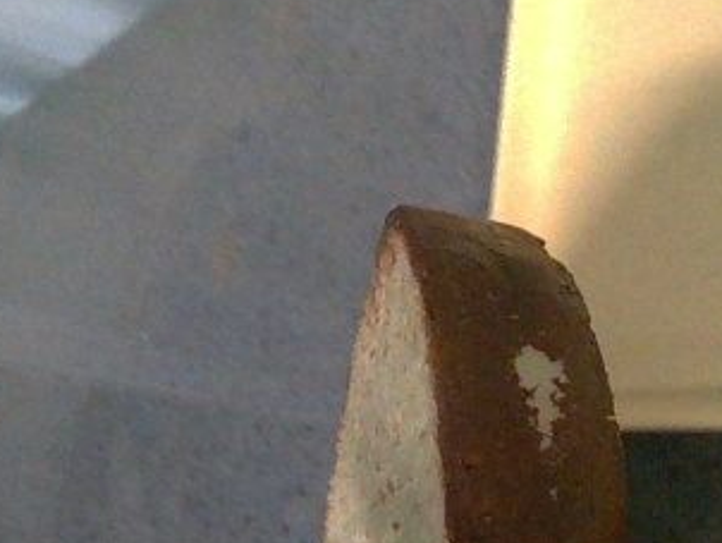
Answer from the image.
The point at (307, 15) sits 40.7 centimeters from the camera.
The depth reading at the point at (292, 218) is 37.5 centimeters.
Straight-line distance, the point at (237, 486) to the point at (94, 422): 14.5 centimeters.
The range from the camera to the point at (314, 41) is 39.5 centimeters.
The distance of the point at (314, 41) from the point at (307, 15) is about 1.8 centimeters.
